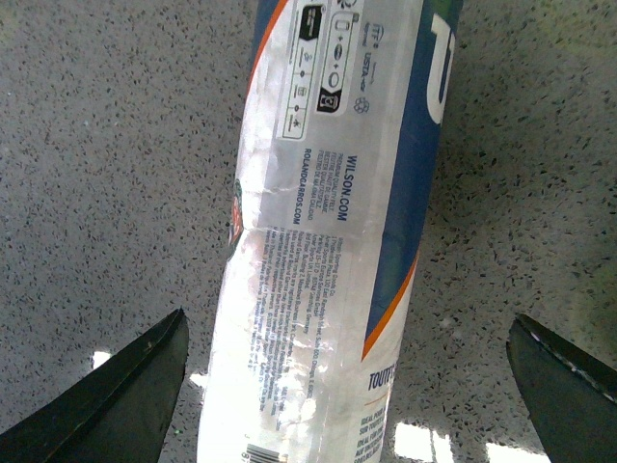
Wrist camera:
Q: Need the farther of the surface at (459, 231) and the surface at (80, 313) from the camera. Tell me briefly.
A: The more distant is the surface at (80, 313).
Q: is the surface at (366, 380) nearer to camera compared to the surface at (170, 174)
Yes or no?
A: Yes
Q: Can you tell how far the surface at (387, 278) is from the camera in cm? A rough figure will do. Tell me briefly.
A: About 12 centimeters from the camera.
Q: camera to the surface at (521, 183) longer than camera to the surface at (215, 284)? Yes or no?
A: No
